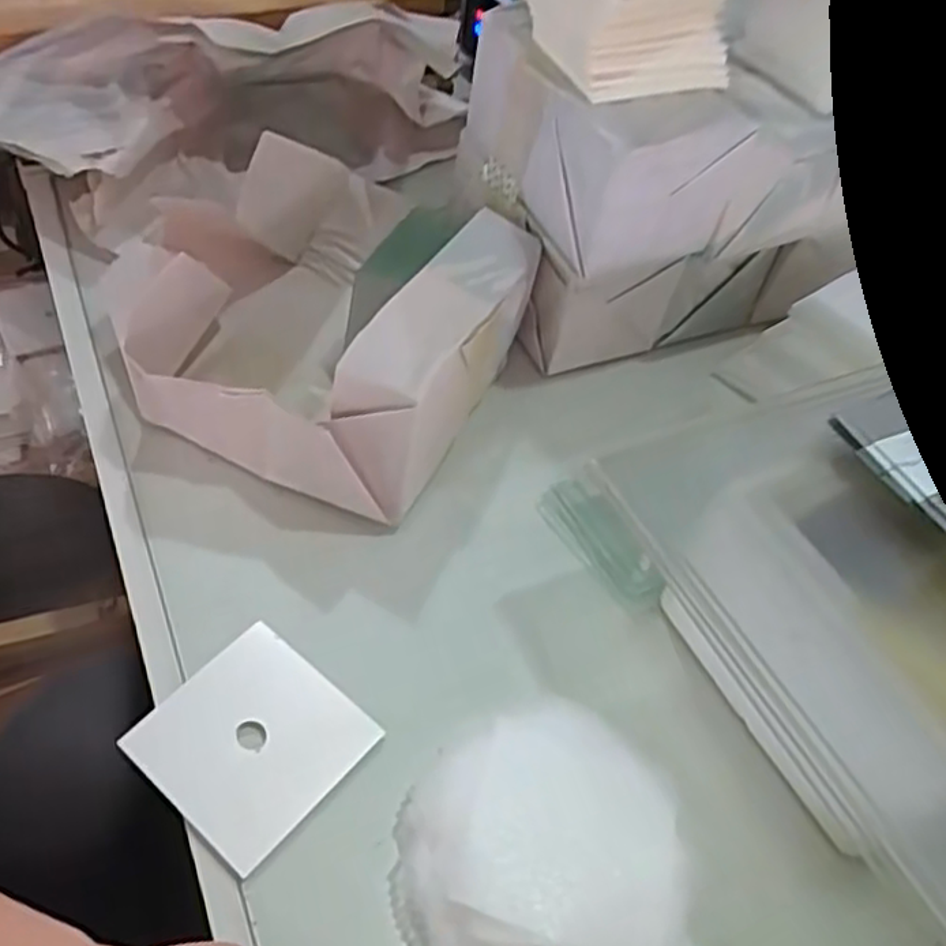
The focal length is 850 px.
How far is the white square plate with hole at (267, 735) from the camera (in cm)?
43.7
